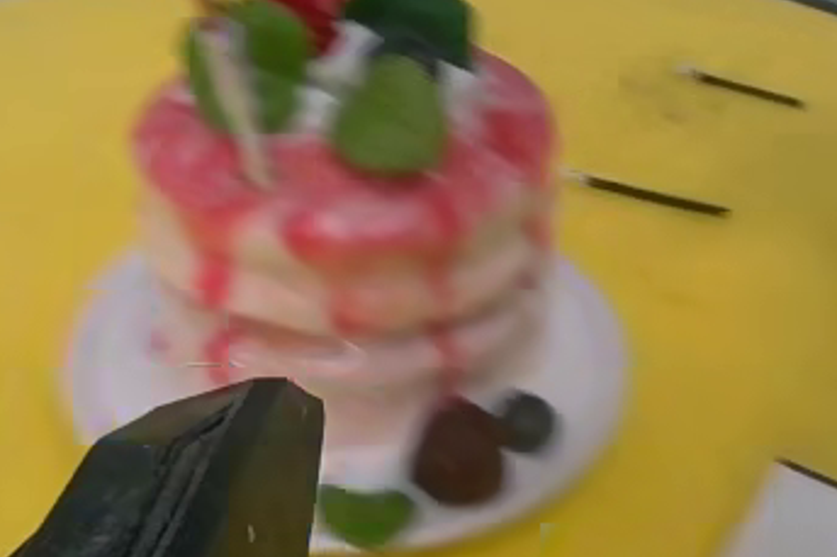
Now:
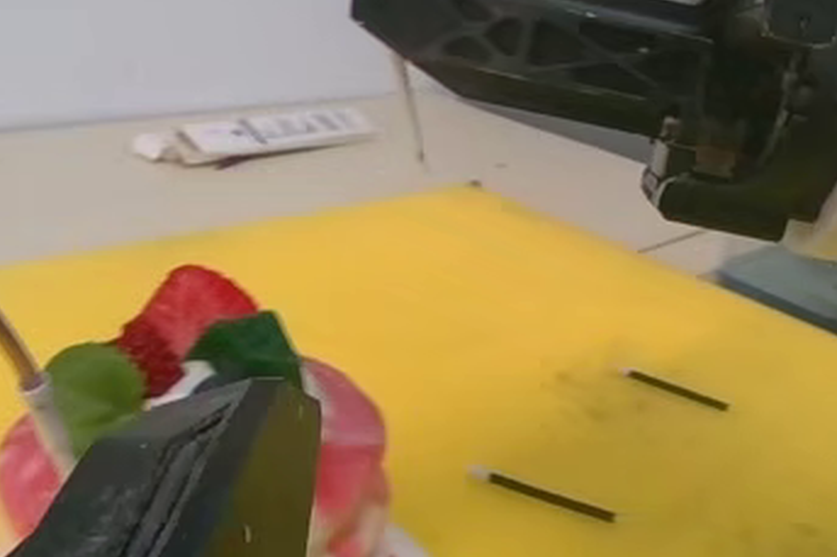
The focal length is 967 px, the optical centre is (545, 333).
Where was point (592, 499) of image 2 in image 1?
[699, 196]
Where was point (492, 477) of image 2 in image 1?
[592, 181]
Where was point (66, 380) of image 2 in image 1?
[234, 42]
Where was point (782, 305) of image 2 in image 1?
[821, 5]
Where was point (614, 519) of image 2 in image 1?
[726, 214]
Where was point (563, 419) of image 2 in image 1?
[643, 123]
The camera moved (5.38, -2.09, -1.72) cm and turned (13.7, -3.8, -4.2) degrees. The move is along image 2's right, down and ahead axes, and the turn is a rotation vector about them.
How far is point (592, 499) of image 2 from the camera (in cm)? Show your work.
Same point in image 1: (699, 196)
Lens distortion: small
With the camera's turn undone = (699, 196) rotated by (-13.7, 3.8, 4.2) degrees = (766, 442)
Shift in x = 766 - 592 = 174 px
Pixels from centre = 766 - 545 = 221 px
Depth = (focal length * move right - pixels from centre * move ahead) / shift = (967 * 5.38 - 221 * (-1.72)) / 174 = (5202.46 - (-380.12)) / 174 = 5582.58 / 174 = 32.1 cm
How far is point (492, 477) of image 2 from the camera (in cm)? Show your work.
Same point in image 1: (592, 181)
Lens distortion: small
With the camera's turn undone = (592, 181) rotated by (-13.7, 3.8, 4.2) degrees = (659, 420)
Shift in x = 659 - 492 = 167 px
Pixels from centre = 659 - 545 = 114 px
Depth = (focal length * move right - pixels from centre * move ahead) / shift = (967 * 5.38 - 114 * (-1.72)) / 167 = (5202.46 - (-196.08)) / 167 = 5398.54 / 167 = 32.3 cm
